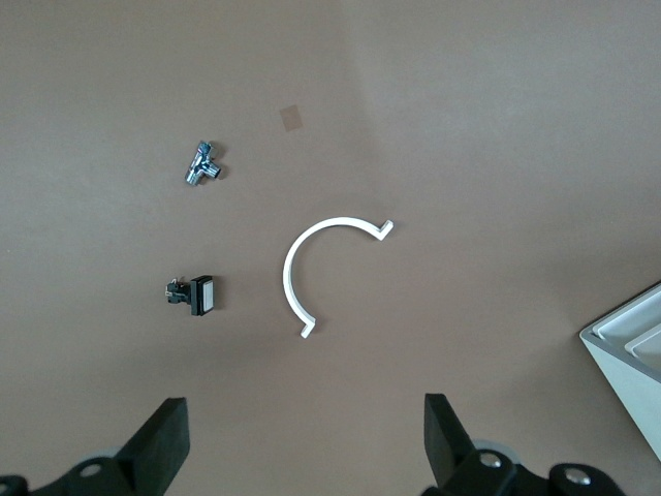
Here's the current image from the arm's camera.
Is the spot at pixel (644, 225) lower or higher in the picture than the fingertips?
higher
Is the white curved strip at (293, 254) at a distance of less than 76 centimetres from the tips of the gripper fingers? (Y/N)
Y
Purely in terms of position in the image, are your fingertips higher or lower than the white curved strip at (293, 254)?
lower
